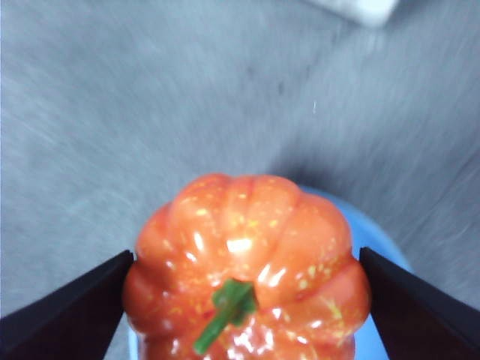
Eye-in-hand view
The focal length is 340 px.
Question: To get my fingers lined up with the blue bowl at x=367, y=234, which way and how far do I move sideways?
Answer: 60 mm to the right.

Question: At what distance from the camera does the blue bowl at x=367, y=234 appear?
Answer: About 170 mm.

